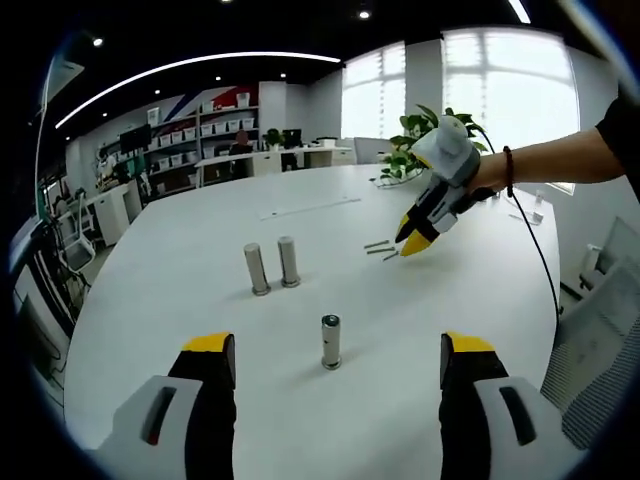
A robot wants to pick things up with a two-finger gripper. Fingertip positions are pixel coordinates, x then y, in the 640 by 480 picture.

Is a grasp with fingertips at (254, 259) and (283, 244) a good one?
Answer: No

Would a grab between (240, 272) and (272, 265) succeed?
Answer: Yes

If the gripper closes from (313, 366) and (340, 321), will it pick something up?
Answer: Yes

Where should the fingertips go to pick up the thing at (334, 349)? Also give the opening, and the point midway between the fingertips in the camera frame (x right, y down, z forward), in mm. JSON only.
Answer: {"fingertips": [[315, 340], [347, 347]], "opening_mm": 26, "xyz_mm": [-1, 81, 156]}

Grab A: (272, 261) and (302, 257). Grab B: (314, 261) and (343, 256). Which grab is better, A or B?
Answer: A

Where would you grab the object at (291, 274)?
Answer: [[271, 264], [304, 260]]

